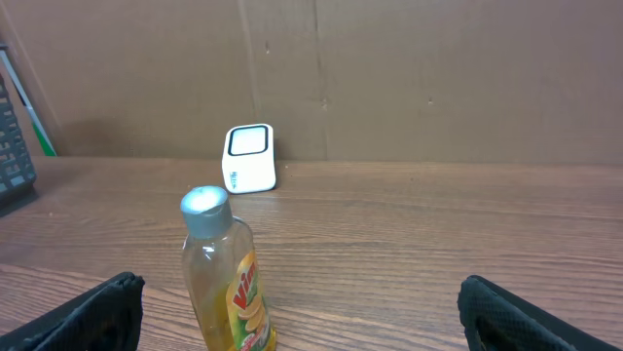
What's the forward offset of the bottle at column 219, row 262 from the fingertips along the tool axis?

0.096 m

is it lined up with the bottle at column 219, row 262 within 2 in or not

No

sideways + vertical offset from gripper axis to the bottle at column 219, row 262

Left by 0.061 m and down by 0.071 m

